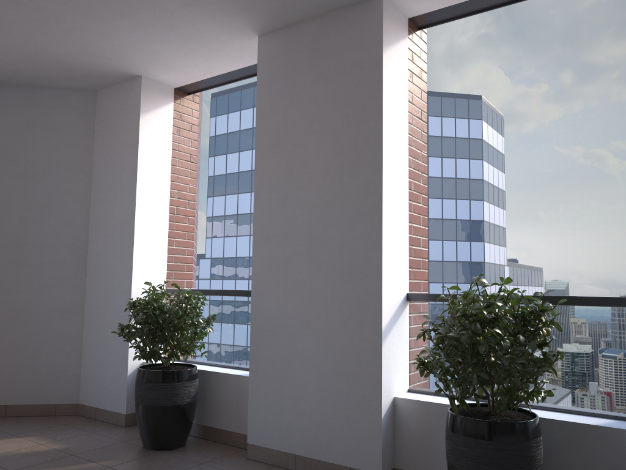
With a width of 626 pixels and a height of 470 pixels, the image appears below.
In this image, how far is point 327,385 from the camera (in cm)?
326

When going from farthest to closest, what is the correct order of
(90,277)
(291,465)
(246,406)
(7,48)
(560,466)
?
(90,277), (7,48), (246,406), (291,465), (560,466)

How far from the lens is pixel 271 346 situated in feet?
11.6

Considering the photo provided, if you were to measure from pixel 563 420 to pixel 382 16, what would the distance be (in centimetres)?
244

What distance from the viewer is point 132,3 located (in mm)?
3441

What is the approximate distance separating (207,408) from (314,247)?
157 centimetres

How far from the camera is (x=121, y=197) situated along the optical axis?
462 centimetres

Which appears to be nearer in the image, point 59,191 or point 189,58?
point 189,58

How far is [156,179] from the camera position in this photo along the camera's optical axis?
15.4 ft

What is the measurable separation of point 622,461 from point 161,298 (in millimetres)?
2838

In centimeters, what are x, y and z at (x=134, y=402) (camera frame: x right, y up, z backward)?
(-145, -136, -440)

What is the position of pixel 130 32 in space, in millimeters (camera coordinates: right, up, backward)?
(-1290, 1428, -3833)

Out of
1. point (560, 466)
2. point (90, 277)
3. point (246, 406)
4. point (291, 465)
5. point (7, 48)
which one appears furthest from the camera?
point (90, 277)

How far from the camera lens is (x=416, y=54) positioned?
3660 mm

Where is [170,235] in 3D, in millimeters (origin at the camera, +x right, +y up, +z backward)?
(-1259, -3, -4782)

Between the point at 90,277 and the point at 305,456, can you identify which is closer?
the point at 305,456

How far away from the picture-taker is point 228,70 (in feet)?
14.7

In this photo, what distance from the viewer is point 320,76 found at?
11.5ft

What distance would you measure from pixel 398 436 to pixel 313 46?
2.49 metres

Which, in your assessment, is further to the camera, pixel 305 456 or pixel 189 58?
pixel 189 58

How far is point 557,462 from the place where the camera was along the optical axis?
8.67 ft

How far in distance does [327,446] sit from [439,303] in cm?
108

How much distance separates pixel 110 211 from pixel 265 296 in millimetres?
1909
